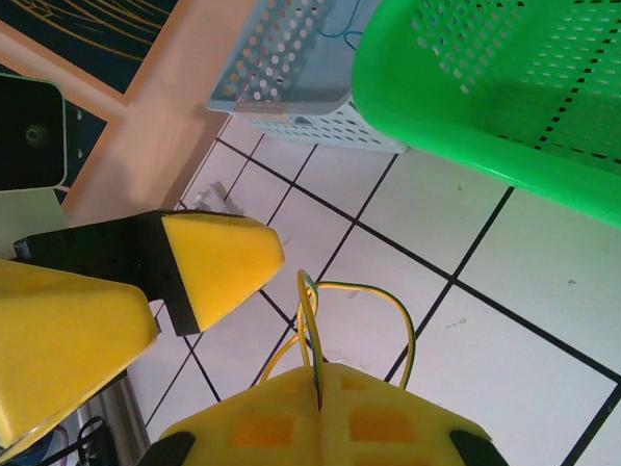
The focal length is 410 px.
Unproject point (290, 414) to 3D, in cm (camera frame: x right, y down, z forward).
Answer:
(-0.3, 3.1, 6.9)

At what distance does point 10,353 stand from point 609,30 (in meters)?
0.326

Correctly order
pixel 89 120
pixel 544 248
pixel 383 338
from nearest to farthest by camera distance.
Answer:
pixel 544 248
pixel 383 338
pixel 89 120

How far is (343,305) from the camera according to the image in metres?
0.311

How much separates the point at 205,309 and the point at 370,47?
6.97 inches

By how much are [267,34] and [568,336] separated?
389mm

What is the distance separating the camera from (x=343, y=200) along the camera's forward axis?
0.351 m

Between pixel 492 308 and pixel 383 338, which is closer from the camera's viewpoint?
pixel 492 308

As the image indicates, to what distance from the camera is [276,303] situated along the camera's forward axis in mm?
362

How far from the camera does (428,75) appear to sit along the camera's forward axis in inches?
10.34

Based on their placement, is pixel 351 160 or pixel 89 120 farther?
pixel 89 120

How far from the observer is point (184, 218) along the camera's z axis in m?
0.175

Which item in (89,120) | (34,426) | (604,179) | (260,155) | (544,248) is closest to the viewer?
(34,426)

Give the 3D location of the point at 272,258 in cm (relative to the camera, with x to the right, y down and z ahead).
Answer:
(-1.6, 1.1, 17.7)

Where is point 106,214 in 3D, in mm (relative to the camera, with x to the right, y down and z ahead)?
(-298, -27, 598)

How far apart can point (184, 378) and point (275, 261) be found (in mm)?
294

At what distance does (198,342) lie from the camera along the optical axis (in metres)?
0.421

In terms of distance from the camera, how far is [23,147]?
15.4 centimetres

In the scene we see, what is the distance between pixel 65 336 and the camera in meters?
0.091

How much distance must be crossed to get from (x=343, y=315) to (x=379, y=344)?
0.039 m

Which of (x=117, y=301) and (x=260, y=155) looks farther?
(x=260, y=155)

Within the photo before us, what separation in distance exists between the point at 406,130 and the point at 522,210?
0.099 meters

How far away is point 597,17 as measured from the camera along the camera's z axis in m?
0.254
